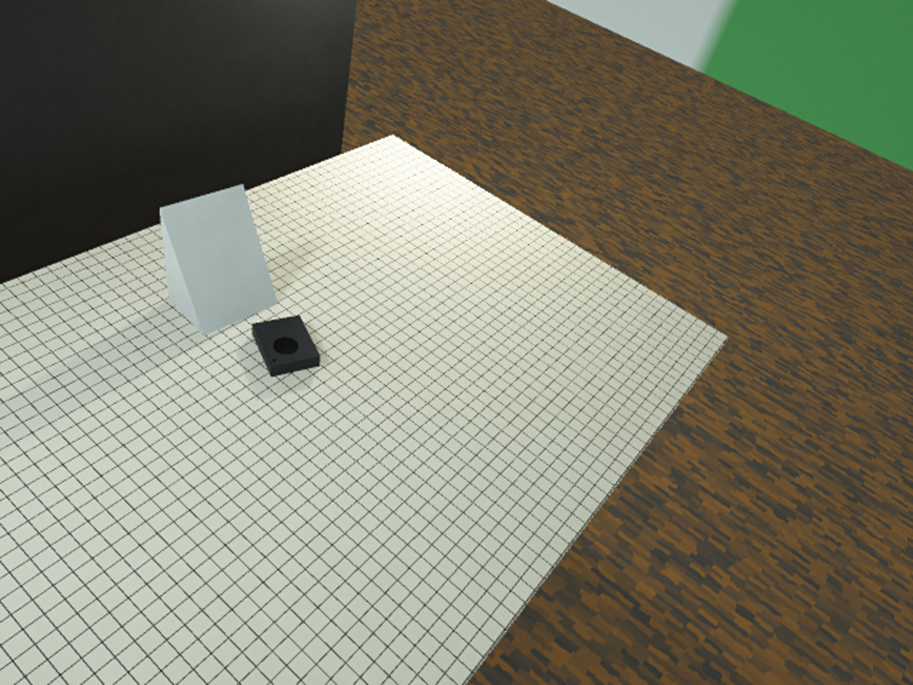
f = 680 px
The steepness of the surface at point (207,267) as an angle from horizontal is 60 degrees.
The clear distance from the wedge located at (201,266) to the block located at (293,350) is 3.4 centimeters.
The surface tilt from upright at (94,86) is 0 degrees.
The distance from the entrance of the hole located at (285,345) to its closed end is 1.9 centimeters.
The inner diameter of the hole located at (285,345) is 3.6 centimeters.
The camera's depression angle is 43 degrees.
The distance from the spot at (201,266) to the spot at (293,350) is 17.4 centimeters.
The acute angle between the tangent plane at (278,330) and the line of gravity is 89 degrees.
